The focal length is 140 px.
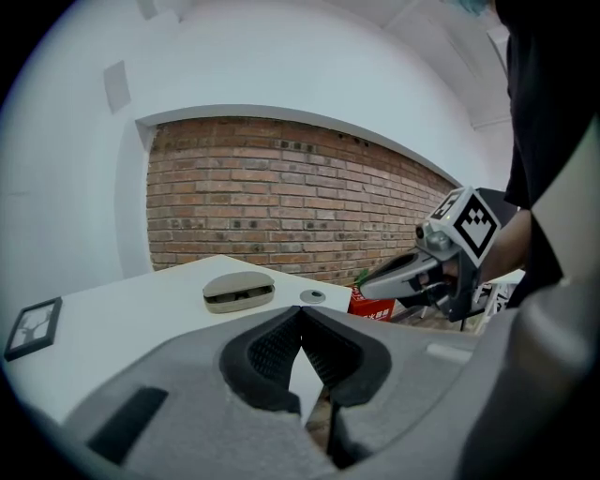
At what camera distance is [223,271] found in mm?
458

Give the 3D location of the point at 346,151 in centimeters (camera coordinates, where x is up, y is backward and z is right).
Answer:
(52.0, -73.8, 27.2)

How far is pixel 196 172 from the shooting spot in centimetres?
56.1

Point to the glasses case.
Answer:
[238, 290]

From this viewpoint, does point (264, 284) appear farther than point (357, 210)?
No

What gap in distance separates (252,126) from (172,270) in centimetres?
75.1

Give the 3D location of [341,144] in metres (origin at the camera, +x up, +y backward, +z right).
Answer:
(0.555, -0.724, 0.242)

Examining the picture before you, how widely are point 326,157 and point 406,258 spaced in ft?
2.347

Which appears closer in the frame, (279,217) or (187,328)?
(187,328)

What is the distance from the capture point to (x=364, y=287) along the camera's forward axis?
150mm

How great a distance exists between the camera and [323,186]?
735mm

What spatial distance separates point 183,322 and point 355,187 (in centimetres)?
93.5

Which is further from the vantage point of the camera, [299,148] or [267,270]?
[299,148]

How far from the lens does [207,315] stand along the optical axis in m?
0.240

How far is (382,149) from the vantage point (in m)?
0.798

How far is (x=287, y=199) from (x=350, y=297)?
21.09 inches

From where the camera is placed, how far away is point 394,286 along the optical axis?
0.439 ft

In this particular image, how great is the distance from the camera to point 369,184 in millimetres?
810
